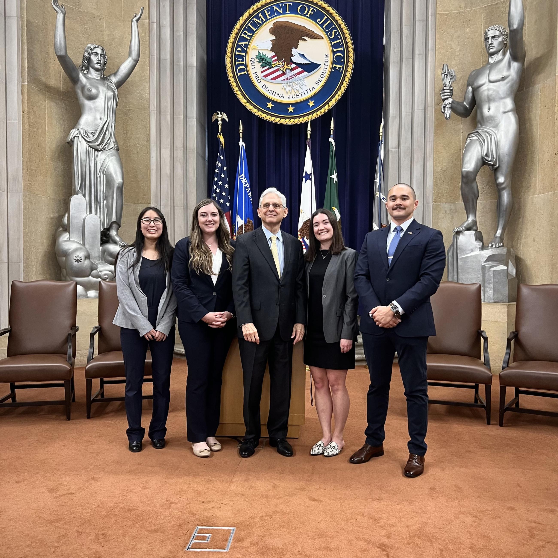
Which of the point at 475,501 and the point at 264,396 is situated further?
the point at 264,396

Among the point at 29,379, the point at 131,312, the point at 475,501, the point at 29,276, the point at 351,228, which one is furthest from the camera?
the point at 351,228

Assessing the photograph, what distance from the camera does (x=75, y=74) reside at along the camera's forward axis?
5727mm

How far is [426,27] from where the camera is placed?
6316 millimetres

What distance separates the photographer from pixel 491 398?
168 inches

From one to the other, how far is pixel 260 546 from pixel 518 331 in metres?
2.83

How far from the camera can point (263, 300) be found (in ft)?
9.87

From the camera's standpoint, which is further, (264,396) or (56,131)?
(56,131)

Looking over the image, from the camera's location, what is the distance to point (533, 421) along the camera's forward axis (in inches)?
150

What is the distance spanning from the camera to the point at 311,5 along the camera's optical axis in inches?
264

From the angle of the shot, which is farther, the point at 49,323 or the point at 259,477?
the point at 49,323

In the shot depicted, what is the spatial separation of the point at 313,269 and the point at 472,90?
154 inches

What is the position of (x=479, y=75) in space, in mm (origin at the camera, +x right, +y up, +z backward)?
(2214, 2244, -5715)

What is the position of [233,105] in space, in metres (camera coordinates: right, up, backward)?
(-0.63, 2.40, -7.16)

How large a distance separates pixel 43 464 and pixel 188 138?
478 centimetres

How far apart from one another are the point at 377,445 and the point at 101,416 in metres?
2.10

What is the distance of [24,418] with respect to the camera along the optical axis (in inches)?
152

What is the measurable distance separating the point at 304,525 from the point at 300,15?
6342 millimetres

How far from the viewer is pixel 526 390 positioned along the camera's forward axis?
179 inches

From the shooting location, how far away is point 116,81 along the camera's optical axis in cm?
605

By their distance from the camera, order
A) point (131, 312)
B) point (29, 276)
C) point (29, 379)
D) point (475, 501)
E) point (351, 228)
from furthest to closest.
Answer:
point (351, 228) > point (29, 276) > point (29, 379) > point (131, 312) > point (475, 501)

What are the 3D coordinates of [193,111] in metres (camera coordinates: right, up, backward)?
(-1.12, 2.18, -6.77)

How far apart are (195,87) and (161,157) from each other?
1056 millimetres
